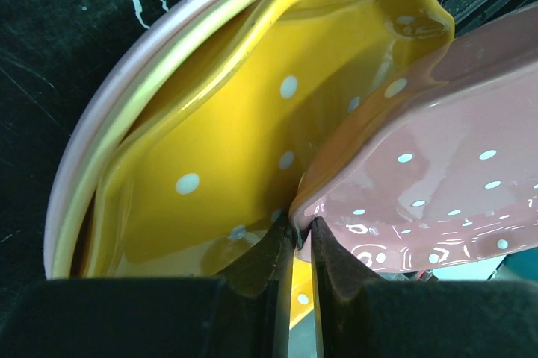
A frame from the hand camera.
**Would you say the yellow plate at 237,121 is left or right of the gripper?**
left

